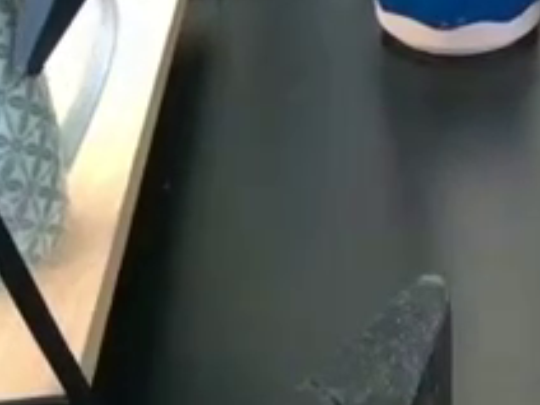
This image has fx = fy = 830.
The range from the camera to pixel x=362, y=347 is 8.3 centimeters.
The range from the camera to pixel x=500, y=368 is 29.4 centimeters.
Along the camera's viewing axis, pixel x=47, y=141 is 30.2 centimeters out.
